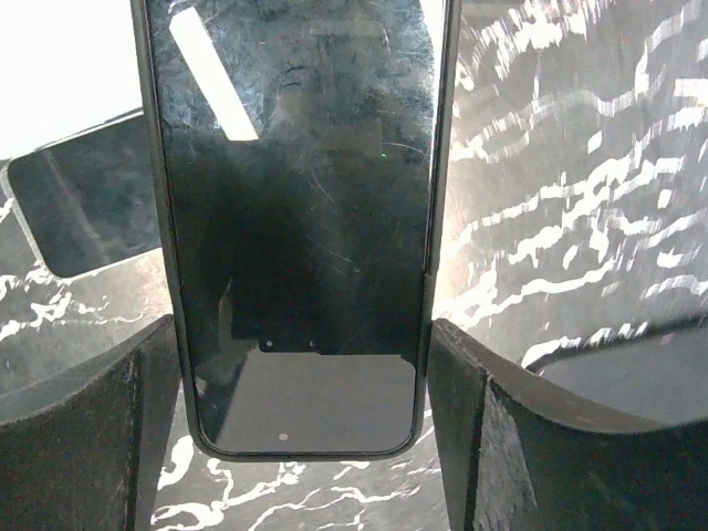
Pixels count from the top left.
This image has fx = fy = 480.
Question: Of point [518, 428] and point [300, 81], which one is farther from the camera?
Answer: Point [300, 81].

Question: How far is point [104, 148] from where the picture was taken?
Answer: Approx. 9.8 inches.

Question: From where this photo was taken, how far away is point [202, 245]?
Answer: Approx. 5.0 inches.

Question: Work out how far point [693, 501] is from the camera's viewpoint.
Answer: Approx. 1.8 inches.

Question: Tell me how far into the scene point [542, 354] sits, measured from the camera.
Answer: Approx. 12.3 inches.

